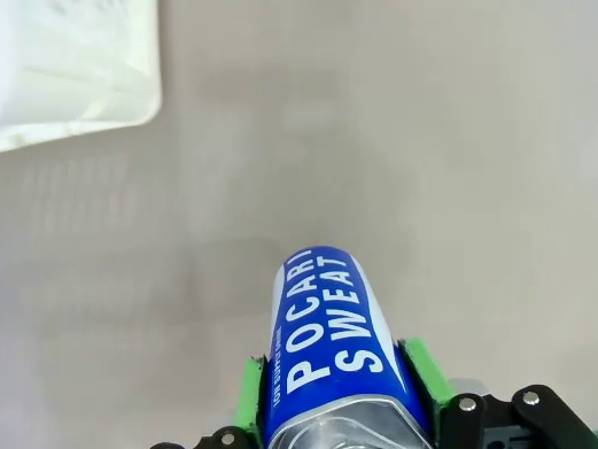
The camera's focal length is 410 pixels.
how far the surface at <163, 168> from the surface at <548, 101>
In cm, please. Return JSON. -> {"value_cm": 26.4}
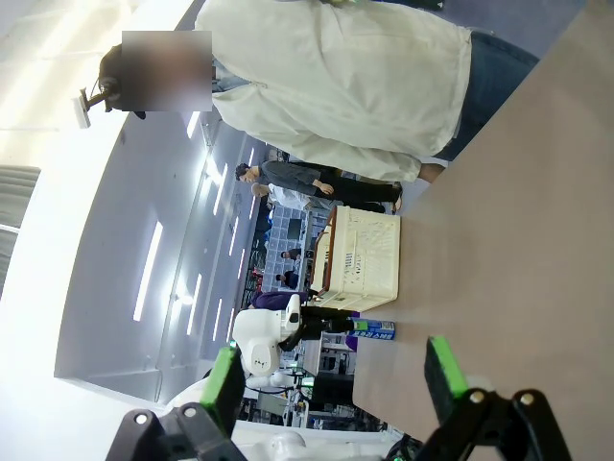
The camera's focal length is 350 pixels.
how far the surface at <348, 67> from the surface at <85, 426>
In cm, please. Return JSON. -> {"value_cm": 201.2}
